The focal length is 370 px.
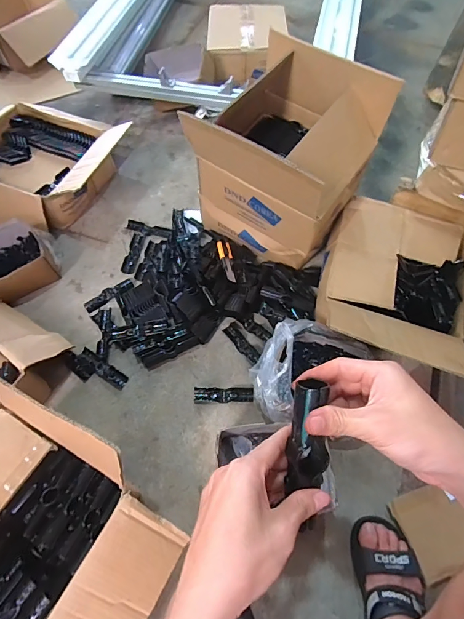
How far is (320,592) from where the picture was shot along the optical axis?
65.2 cm

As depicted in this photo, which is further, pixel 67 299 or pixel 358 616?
pixel 67 299

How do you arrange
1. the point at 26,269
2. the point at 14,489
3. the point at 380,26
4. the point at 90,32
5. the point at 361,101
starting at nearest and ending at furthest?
the point at 14,489
the point at 361,101
the point at 26,269
the point at 90,32
the point at 380,26

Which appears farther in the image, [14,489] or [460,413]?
[460,413]

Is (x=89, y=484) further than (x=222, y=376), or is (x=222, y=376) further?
(x=222, y=376)

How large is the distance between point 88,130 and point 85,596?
1.121 metres

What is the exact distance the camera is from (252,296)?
871 millimetres

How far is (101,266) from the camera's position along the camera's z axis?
98.6 centimetres

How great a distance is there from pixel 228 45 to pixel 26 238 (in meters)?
0.890

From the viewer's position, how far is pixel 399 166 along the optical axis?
1125mm

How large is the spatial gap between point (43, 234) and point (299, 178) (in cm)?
72.8

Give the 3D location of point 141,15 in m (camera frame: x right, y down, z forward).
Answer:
(-0.338, -1.095, 1.378)

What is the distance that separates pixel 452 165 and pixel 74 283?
91.4cm

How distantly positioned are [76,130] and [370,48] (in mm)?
1083

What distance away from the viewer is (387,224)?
88.5cm

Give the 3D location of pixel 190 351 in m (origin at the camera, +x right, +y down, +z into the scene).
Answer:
(-0.098, 0.098, 0.870)

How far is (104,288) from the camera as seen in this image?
943mm

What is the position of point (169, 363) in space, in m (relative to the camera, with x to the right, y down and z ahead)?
(-0.144, 0.125, 0.851)

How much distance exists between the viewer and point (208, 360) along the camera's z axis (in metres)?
0.860

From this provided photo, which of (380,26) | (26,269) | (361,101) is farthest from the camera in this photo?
(380,26)

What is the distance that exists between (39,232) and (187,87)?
2.008 feet

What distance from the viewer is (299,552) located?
0.679m

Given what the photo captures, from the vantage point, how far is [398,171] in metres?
1.113
